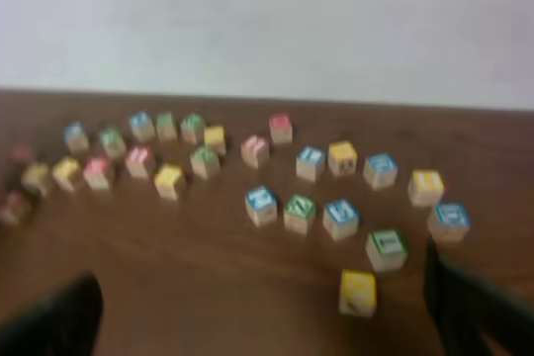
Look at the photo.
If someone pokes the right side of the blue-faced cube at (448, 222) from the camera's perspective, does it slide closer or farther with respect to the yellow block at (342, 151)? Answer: closer
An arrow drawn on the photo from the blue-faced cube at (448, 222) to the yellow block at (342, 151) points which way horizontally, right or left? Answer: left
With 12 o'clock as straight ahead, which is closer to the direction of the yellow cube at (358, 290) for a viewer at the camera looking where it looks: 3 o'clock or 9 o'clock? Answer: 3 o'clock
